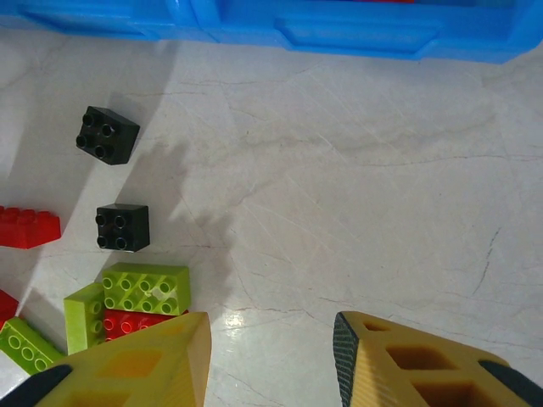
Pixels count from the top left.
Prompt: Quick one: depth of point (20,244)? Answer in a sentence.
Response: Point (20,244) sits 251 millimetres from the camera.

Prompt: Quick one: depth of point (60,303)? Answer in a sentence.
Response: Point (60,303) sits 293 millimetres from the camera.

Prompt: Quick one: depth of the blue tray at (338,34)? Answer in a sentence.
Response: The blue tray at (338,34) sits 163 millimetres from the camera.

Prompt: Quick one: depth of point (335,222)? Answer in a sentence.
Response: Point (335,222) sits 225 millimetres from the camera.

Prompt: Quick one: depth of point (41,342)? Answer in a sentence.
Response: Point (41,342) sits 295 millimetres from the camera.

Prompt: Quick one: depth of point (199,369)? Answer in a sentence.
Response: Point (199,369) sits 82 millimetres from the camera.

